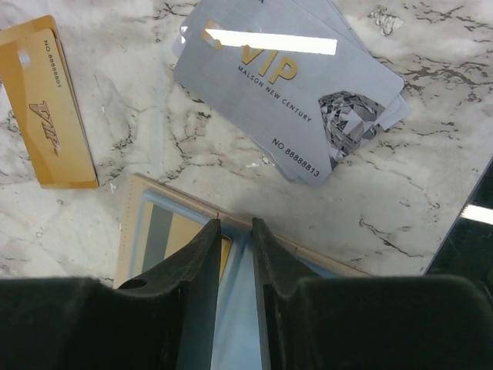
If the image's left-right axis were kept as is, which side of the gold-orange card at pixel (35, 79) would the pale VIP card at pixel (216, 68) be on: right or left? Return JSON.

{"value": "right"}

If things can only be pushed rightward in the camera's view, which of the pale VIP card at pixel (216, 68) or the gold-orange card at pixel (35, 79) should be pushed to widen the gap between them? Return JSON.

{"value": "the pale VIP card"}

